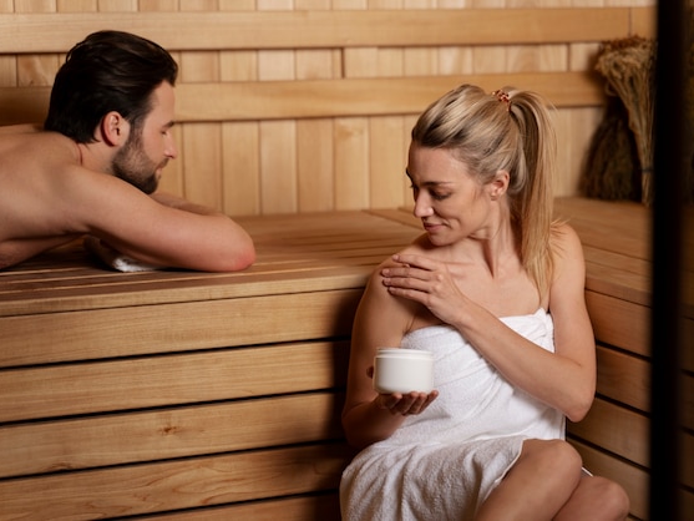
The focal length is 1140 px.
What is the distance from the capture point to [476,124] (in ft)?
6.24

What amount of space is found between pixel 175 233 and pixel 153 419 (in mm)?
349

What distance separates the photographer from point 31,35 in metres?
2.87

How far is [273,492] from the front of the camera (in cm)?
221

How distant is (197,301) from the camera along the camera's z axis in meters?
2.12

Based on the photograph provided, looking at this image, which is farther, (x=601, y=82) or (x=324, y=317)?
(x=601, y=82)

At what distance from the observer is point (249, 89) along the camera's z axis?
3080 mm

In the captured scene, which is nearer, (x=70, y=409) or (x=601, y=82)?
(x=70, y=409)

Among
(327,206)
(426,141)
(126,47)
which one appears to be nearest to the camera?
(426,141)

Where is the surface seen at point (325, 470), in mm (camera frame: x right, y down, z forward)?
(-41, 411, 2243)

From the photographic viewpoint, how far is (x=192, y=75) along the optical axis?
10.1ft

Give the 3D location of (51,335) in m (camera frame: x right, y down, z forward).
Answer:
(-0.52, 0.13, 2.03)

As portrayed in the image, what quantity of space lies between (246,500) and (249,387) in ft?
0.72

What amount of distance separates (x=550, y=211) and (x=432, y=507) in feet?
1.85

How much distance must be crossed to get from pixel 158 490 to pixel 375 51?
1.54 meters

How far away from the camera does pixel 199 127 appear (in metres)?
3.09

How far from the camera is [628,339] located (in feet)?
6.72

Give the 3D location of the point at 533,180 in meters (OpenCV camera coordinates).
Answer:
(0.33, -0.14, 2.00)

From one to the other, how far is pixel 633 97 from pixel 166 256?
1.62m

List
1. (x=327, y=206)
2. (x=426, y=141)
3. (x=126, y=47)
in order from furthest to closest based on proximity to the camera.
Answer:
(x=327, y=206), (x=126, y=47), (x=426, y=141)

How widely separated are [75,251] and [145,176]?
0.36m

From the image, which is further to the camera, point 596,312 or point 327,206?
point 327,206

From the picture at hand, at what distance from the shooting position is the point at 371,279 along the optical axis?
2000 millimetres
